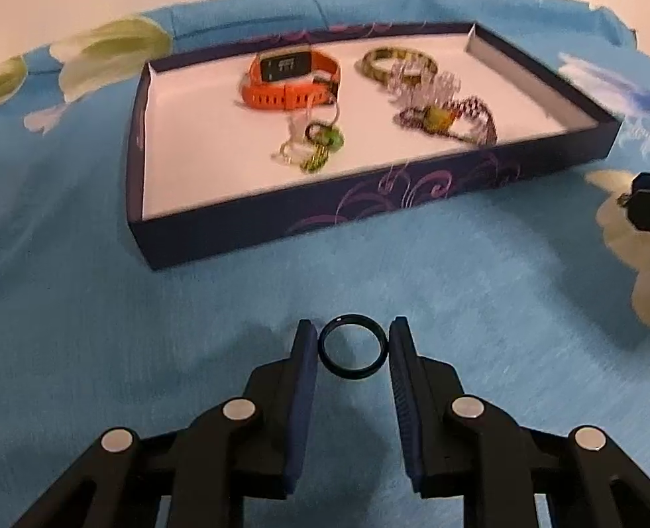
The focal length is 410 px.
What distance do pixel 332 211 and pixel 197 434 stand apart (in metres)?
0.125

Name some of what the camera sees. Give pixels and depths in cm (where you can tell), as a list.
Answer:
- black ring (352, 349)
- orange watch (290, 82)
- navy tray (346, 203): 18.1 cm

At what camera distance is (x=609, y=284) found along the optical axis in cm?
16.6

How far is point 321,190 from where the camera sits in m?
0.169

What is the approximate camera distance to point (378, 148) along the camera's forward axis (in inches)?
9.00

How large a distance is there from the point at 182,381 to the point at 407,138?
18.5 cm

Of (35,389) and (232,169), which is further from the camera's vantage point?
(232,169)

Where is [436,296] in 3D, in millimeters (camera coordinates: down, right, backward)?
(14, 47, -167)

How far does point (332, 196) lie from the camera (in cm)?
17.5

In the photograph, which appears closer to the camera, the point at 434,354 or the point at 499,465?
the point at 499,465

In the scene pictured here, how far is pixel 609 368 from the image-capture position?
139mm

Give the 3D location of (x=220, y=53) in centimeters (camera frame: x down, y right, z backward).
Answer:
(-15.9, -8.3, -27.6)

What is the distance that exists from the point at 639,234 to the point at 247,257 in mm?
217

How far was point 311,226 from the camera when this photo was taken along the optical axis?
0.185 meters

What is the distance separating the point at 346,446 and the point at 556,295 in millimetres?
114

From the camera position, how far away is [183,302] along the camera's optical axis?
16.4 cm

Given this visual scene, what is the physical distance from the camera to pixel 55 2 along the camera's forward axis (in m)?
0.265

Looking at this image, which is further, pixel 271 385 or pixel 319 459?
pixel 319 459
